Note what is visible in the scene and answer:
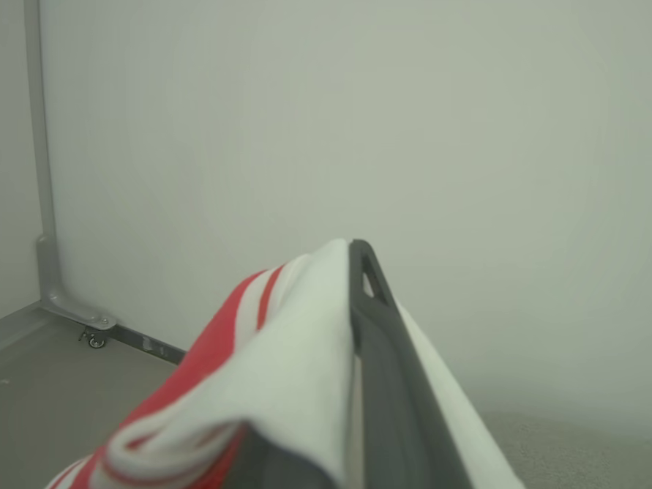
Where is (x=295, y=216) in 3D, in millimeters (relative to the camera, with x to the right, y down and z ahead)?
(-39, -40, 508)

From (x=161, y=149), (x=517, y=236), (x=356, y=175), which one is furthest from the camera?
(x=161, y=149)

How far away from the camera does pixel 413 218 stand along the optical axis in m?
0.451

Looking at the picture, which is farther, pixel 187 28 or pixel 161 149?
pixel 161 149

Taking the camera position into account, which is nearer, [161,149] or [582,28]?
[582,28]

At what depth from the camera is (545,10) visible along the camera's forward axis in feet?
1.115

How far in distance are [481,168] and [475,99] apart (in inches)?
2.81

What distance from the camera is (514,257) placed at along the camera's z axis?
41.3 cm

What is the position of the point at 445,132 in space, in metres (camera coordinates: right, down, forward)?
(0.134, -0.124, 0.408)

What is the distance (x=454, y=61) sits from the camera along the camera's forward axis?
382mm

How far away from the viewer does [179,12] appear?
0.487m

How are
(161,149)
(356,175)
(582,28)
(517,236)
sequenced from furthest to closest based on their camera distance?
(161,149), (356,175), (517,236), (582,28)

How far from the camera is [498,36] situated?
36.0cm

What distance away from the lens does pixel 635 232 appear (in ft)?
1.200

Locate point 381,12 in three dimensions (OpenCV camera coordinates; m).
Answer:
(0.061, -0.247, 0.399)

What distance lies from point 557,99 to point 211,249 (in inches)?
19.27

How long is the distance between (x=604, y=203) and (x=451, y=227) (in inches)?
6.04

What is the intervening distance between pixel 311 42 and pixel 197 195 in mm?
269

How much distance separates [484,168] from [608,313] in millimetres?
219

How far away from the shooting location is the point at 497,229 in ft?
1.352

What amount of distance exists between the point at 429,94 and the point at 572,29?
137 mm

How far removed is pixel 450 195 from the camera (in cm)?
42.5

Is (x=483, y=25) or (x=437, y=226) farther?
(x=437, y=226)
